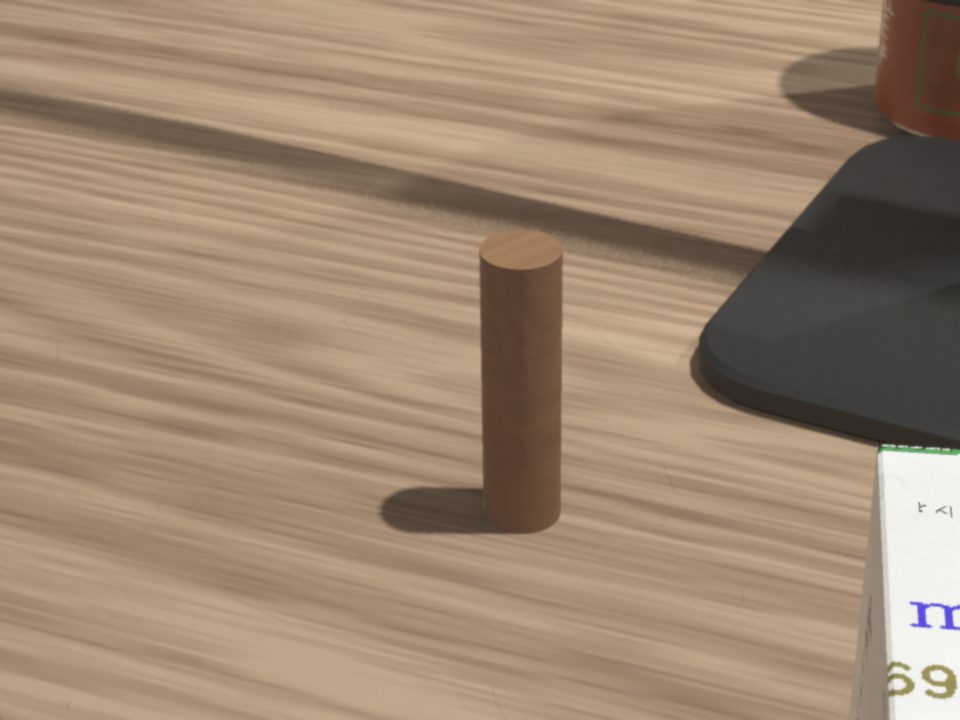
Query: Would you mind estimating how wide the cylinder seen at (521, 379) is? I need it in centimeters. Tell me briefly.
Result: The breadth of the cylinder seen at (521, 379) is about 1.9 centimetres.
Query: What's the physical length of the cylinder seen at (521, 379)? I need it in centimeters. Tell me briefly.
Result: Physically, the cylinder seen at (521, 379) is about 7.6 centimetres in length.
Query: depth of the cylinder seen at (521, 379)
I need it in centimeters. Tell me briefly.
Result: The camera is separated from the cylinder seen at (521, 379) by 47.6 centimetres.
